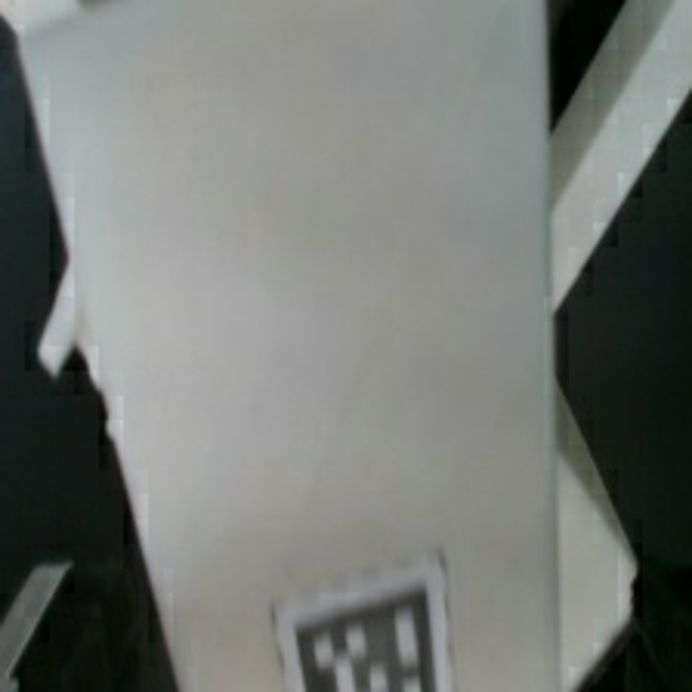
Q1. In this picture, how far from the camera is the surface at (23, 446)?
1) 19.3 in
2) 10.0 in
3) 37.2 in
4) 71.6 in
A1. 2

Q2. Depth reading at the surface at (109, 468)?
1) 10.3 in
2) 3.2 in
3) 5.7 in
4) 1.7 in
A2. 1

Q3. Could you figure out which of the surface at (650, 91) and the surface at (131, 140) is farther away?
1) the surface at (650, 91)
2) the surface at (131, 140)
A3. 1

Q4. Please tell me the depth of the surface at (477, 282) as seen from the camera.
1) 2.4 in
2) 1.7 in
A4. 1

